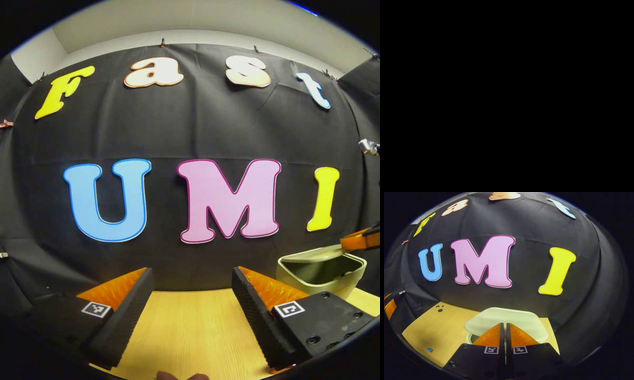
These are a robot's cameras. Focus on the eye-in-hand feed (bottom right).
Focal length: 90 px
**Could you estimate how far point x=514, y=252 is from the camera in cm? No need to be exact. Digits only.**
35

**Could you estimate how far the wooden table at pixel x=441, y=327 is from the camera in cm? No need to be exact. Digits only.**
38

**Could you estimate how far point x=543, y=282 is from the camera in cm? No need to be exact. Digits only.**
41

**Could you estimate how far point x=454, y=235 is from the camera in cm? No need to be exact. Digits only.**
30

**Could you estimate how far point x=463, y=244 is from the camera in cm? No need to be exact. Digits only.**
33

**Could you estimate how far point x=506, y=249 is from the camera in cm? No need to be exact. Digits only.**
34

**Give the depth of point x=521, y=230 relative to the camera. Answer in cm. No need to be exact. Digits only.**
30

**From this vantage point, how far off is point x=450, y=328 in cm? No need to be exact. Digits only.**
40

